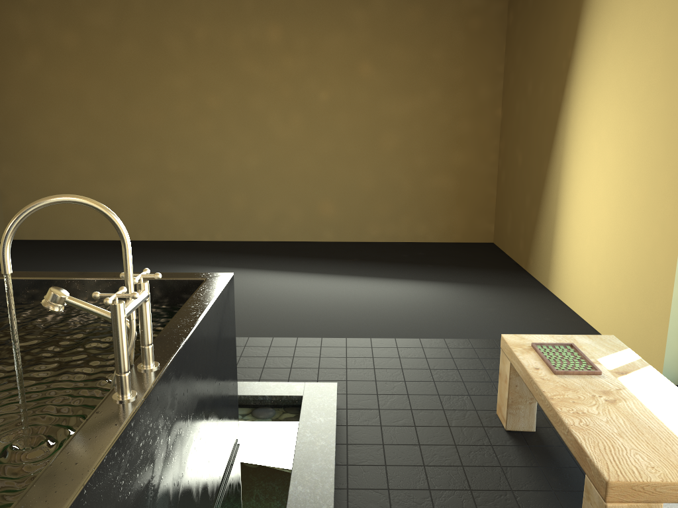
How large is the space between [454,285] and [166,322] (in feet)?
10.5

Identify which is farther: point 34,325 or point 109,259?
point 109,259

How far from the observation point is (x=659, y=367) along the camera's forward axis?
3106mm

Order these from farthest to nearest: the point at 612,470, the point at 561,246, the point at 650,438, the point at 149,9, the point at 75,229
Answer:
the point at 75,229
the point at 149,9
the point at 561,246
the point at 650,438
the point at 612,470

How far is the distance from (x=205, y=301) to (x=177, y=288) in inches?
13.3

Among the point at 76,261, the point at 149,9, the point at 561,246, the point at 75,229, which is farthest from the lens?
the point at 75,229

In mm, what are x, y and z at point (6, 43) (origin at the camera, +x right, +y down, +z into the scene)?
(-3494, -2118, 6177)

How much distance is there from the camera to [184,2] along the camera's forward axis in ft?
19.9

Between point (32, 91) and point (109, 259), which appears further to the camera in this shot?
point (32, 91)

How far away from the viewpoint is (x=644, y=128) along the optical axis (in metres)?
3.28

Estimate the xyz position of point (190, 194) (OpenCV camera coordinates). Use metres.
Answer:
(-1.65, -0.56, 6.50)

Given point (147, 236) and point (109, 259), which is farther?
point (147, 236)

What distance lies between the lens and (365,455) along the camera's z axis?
244cm

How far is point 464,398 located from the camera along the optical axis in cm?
293

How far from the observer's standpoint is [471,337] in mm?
3757

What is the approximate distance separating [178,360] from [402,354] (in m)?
2.07

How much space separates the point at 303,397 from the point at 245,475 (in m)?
0.55

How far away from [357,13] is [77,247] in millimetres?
3838

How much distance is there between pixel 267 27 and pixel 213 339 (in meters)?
4.85

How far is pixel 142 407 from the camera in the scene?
51.7 inches

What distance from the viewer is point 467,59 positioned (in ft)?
20.2

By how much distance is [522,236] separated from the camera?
18.1ft

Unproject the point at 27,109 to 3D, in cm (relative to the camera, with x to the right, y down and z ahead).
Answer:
(-335, -146, 632)
